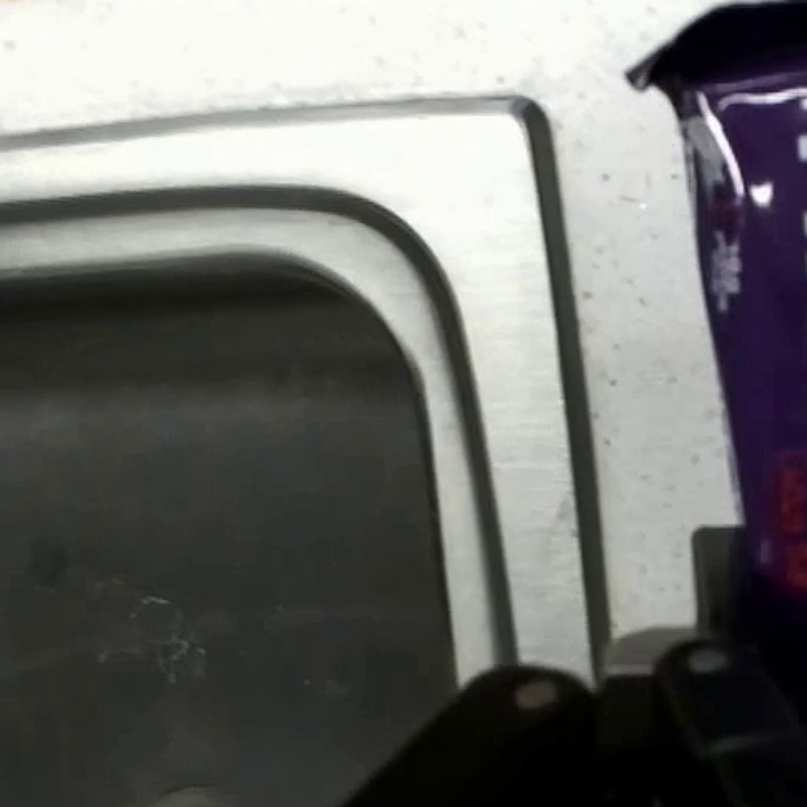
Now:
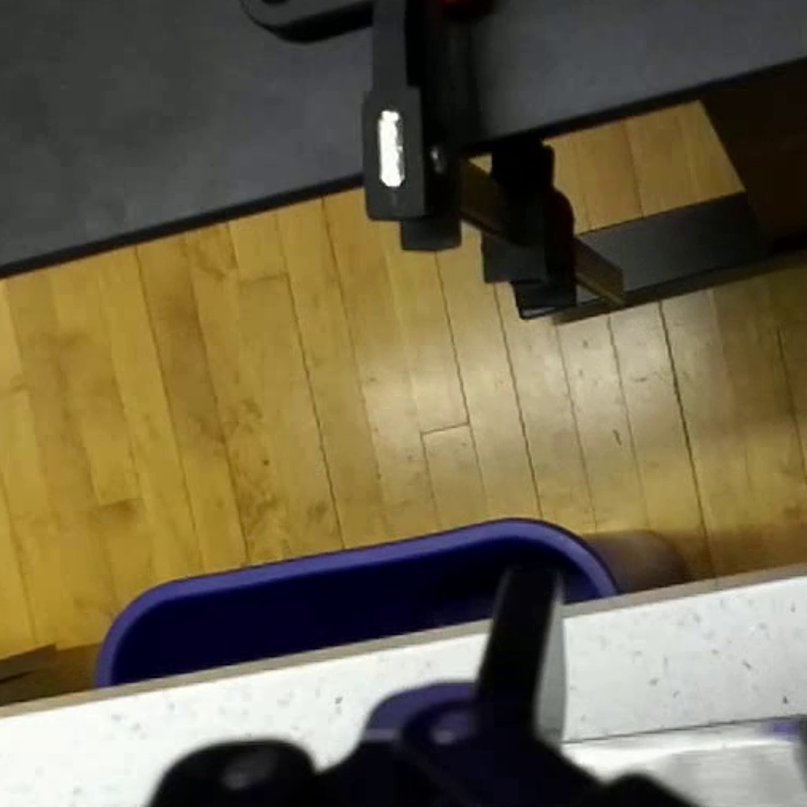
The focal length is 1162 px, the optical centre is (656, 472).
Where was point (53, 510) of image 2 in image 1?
out of view
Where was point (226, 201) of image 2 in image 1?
out of view
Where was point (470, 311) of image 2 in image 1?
out of view
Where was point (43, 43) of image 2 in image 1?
out of view
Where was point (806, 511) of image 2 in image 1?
hidden
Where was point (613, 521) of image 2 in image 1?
hidden
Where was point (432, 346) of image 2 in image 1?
out of view
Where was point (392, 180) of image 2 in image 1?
out of view
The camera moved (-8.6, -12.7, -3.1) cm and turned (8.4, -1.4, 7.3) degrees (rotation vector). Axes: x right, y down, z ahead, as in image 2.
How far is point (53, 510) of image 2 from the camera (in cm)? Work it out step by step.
In image 1: out of view, so can't triangulate
Depth by eye: about 137.4 cm
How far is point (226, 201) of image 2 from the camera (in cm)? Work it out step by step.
In image 1: out of view, so can't triangulate
Depth by eye: about 35.6 cm
